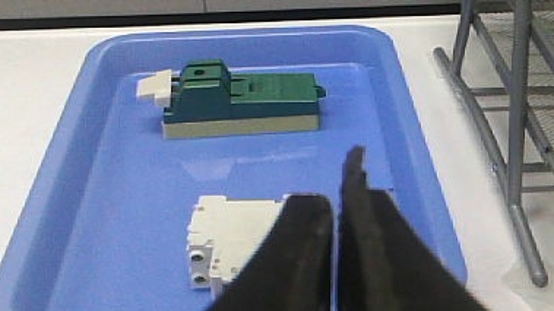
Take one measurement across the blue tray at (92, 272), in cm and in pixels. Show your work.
True span ~ 26.7 cm
Edges: (22, 210), (421, 132)
Span in the image = sqrt((421 - 22)**2 + (210 - 132)**2) = 407 px
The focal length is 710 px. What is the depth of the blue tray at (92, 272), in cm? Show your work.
Depth = focal length * true span / span in the image = 710 * 26.7 / 407 = 46.6 cm
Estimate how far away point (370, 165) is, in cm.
52.5
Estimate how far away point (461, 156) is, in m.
0.539
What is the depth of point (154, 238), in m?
0.461
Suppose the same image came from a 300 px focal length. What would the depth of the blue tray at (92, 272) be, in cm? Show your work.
Depth = focal length * true span / span in the image = 300 * 26.7 / 407 = 19.7 cm
